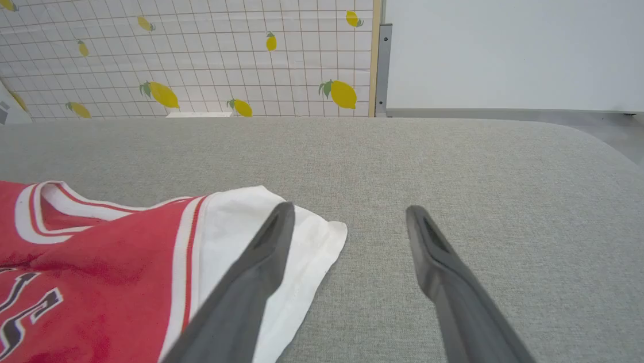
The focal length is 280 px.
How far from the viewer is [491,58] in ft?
3.01

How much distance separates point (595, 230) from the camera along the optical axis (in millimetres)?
230

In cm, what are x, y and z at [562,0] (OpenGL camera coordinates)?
(72.7, 55.0, -79.1)

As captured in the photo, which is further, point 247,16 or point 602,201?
point 247,16

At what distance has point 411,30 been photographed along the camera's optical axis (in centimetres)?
89.8

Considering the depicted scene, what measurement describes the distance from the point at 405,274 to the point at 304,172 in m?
0.15

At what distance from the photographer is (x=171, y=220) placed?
201 millimetres

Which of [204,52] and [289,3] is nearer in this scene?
[289,3]

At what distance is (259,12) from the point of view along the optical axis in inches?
30.46

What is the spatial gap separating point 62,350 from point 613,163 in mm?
535

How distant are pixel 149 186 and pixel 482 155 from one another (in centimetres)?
36.1

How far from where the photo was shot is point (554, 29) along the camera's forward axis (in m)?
0.84

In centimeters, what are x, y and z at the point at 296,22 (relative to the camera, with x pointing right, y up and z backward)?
(-6.7, 43.1, -77.8)

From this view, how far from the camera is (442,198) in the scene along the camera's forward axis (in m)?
0.26

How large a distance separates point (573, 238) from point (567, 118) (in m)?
1.14

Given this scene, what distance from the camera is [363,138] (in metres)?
0.36

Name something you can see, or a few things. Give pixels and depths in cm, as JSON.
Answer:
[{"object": "garment", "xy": [88, 267], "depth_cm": 19.0}, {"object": "white board", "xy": [535, 44], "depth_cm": 87.4}]

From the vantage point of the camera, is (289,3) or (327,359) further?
(289,3)
